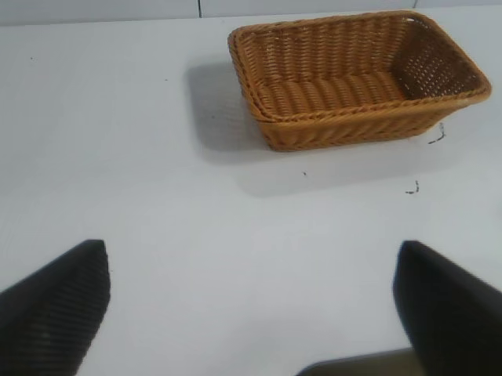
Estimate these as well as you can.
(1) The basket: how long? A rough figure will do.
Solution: 258 millimetres or so.
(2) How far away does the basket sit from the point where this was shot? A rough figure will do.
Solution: It's about 540 millimetres away.
